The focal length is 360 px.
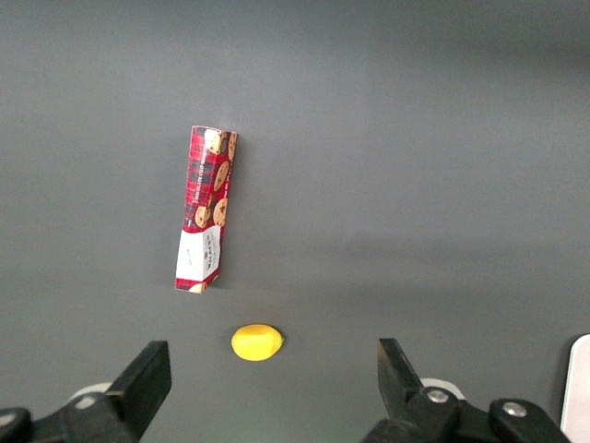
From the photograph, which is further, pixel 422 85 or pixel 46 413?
pixel 46 413

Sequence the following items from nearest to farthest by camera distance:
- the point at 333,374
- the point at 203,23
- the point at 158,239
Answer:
the point at 203,23, the point at 158,239, the point at 333,374

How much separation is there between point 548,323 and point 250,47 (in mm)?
656

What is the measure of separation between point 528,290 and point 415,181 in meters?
0.27

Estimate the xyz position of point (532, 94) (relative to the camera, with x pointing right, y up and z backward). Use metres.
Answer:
(0.350, 0.196, -0.530)

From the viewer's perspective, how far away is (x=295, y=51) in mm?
511

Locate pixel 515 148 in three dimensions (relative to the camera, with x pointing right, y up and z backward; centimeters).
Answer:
(33.5, 12.0, -54.5)

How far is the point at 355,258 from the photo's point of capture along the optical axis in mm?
578

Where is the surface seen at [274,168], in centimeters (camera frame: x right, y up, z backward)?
(-3.6, 8.8, -54.7)

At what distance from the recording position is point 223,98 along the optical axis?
522 mm

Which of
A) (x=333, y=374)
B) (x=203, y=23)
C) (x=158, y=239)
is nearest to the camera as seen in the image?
(x=203, y=23)

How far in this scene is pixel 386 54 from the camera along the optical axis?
1.682 feet

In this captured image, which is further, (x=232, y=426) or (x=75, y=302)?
(x=232, y=426)

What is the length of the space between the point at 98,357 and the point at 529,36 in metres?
0.84

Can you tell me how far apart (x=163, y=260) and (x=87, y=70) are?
299 millimetres

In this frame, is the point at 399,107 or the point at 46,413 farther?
the point at 46,413

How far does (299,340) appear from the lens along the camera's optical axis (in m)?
0.60

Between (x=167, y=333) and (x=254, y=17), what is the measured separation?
0.52 meters

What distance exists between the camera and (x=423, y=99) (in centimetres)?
52.7

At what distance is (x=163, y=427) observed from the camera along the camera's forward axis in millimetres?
648

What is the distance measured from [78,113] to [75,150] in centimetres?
5.5

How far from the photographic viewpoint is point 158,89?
0.52 metres

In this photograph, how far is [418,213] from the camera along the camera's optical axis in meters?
0.56
